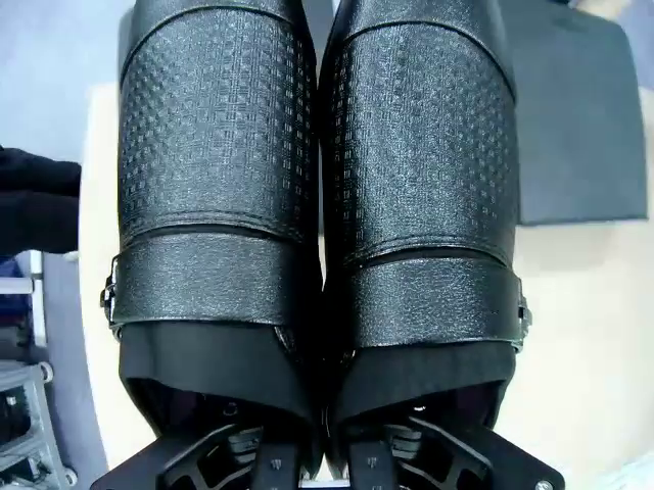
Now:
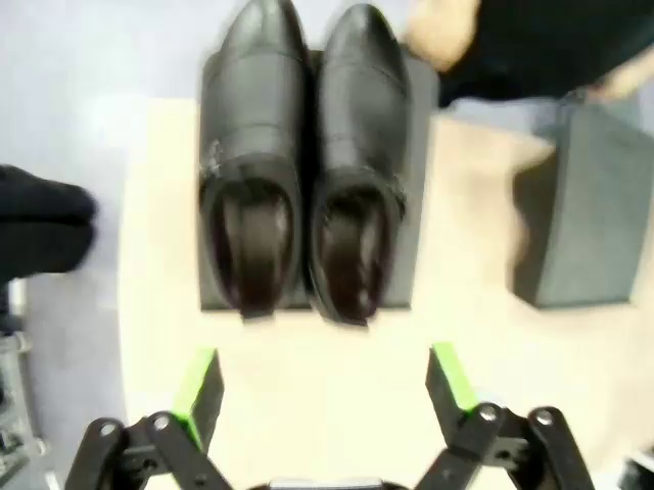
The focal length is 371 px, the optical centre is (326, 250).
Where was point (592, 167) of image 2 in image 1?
[550, 58]
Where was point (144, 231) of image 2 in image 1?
[98, 200]
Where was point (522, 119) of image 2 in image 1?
hidden
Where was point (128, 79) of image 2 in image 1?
hidden
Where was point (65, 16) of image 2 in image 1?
[64, 59]
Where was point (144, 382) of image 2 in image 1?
[101, 353]
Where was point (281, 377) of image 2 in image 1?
hidden
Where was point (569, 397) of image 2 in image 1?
[598, 351]
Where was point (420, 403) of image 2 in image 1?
hidden
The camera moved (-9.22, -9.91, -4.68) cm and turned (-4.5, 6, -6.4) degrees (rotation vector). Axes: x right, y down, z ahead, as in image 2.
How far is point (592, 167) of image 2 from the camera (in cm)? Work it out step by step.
Same point in image 1: (550, 58)
Lens distortion: too large to triangulate
Estimated depth ≈ 35.3 cm
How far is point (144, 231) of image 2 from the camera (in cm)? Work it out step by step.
Same point in image 1: (98, 200)
Lens distortion: too large to triangulate
Estimated depth ≈ 39.4 cm
